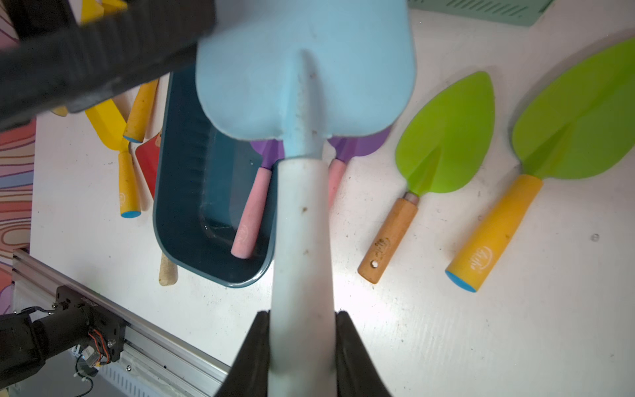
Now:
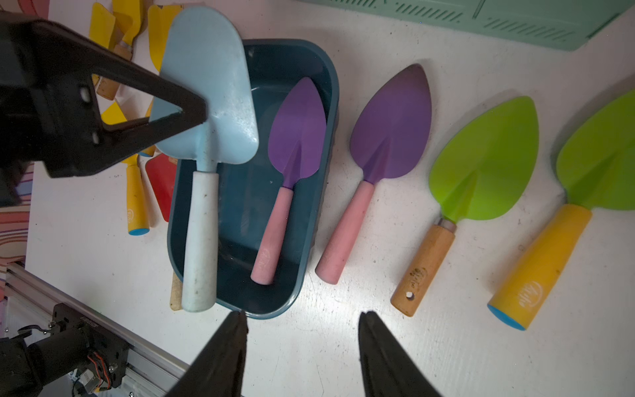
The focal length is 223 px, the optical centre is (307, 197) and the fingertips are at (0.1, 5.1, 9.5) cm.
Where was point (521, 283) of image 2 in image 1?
[474, 248]
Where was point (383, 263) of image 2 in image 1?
[355, 238]
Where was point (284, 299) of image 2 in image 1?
[257, 269]
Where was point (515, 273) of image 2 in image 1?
[469, 240]
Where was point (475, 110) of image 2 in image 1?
[439, 87]
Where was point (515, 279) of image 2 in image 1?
[469, 245]
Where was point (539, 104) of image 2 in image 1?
[496, 79]
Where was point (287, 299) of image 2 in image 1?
[260, 269]
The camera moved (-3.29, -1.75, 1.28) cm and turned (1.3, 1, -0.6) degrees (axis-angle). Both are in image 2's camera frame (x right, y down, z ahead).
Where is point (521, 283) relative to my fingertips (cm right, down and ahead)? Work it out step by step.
In image 1: (474, 248)
Lens distortion: small
Corrected for the turn = (474, 248) rotated by (-1.3, -1, 0.6) degrees = (468, 254)
Disparity in x = 468 − 521 = -53 px
Pixels from centre = 468 − 307 = 161 px
Depth = (focal length × move right − pixels from centre × move ahead) / disparity = (223 × (-3.29) − 161 × 1.28) / (-53) = (-733.67 − 206.08) / (-53) = -939.75 / (-53) = 17.7 cm
Right of the camera ≈ 17.1 cm
Down from the camera ≈ 6.4 cm
From the fingertips = (right, down, depth) − fingertips = (17.1, 6.4, 17.7) − (0.1, 5.1, 9.5) = (17.0, 1.3, 8.2) cm
Is that point where the fingertips would close? no
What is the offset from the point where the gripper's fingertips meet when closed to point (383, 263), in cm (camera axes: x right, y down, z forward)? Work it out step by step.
In image 1: (355, 238)
Lens distortion: small
Corrected for the turn = (355, 238) rotated by (-1.3, -1, 0.6) degrees = (351, 244)
Disparity in x = 351 − 383 = -32 px
Pixels from centre = 351 − 307 = 44 px
Depth = (focal length × move right − pixels from centre × move ahead) / disparity = (223 × (-3.29) − 44 × 1.28) / (-32) = (-733.67 − 56.32) / (-32) = -789.99 / (-32) = 24.7 cm
Right of the camera ≈ 8.5 cm
Down from the camera ≈ 6.8 cm
From the fingertips = (right, down, depth) − fingertips = (8.5, 6.8, 24.7) − (0.1, 5.1, 9.5) = (8.4, 1.7, 15.2) cm
Is that point where the fingertips would close? no
